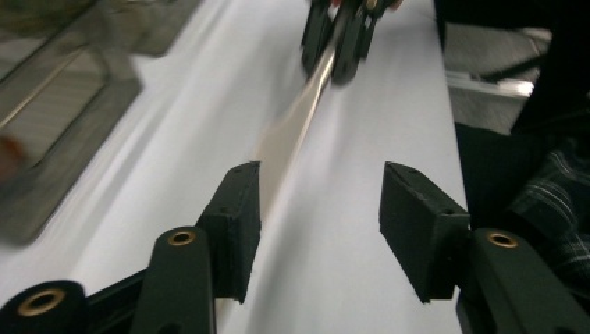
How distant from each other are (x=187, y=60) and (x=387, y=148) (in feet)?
0.638

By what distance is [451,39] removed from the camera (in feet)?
4.622

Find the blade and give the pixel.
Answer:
(292, 139)

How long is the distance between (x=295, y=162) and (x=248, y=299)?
0.317ft

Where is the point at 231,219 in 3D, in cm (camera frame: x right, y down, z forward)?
(-1.5, 1.2, 7.3)

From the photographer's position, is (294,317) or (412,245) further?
(294,317)

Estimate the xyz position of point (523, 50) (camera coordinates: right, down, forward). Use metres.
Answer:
(1.061, -0.541, 1.389)

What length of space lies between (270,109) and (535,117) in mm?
400

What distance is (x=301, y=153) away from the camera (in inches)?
8.75

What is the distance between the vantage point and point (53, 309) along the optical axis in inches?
2.01

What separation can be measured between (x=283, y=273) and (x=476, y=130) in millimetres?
317

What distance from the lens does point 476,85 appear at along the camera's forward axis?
1.245 metres

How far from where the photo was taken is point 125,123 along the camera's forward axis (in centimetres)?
23.2

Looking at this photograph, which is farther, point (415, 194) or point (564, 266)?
point (564, 266)

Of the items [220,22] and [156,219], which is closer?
[156,219]

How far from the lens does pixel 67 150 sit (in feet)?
0.617

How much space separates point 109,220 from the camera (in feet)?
0.615

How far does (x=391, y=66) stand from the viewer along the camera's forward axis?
28.4cm
